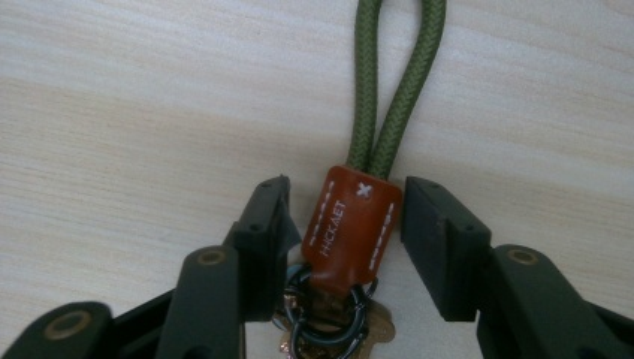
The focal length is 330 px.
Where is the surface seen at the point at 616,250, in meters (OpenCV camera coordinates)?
(0.108, 0.026, 0.116)

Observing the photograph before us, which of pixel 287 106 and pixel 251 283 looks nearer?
pixel 251 283

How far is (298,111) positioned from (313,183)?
0.03 m

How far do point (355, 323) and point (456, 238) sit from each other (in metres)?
0.04

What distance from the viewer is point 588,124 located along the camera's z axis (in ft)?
0.36

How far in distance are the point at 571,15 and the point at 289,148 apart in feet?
0.33

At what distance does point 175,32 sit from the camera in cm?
11.1

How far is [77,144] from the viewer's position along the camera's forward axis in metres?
0.12

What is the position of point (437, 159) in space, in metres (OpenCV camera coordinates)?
(0.043, -0.007, 0.114)

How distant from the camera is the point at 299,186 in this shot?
119mm

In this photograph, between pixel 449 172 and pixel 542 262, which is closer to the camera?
pixel 542 262

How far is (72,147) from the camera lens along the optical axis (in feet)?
0.40

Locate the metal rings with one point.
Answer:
(326, 329)

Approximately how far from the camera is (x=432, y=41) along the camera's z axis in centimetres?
10.3

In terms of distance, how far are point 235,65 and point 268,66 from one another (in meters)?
0.01

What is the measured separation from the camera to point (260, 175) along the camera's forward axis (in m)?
0.12

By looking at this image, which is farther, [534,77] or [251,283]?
[534,77]

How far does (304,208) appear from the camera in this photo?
0.382 feet

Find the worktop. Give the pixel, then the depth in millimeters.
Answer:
[135,105], 116 millimeters
